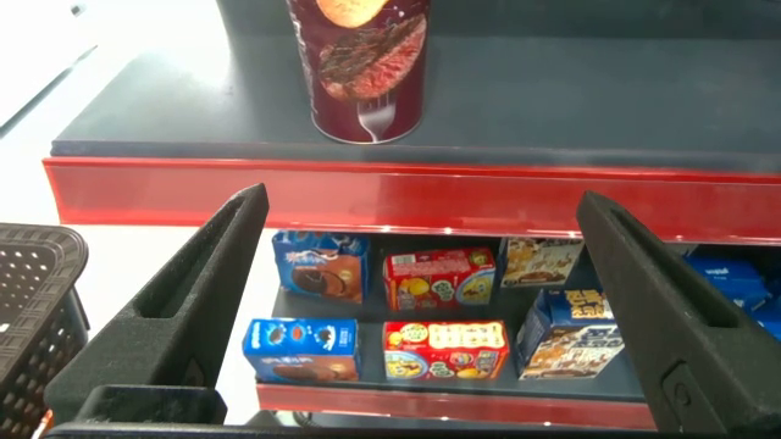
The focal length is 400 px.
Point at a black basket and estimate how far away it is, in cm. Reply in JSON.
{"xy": [39, 251], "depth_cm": 38.8}
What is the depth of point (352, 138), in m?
0.21
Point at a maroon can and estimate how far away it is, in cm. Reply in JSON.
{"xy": [361, 35], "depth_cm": 17.1}
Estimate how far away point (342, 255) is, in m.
0.51
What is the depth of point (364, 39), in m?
0.17
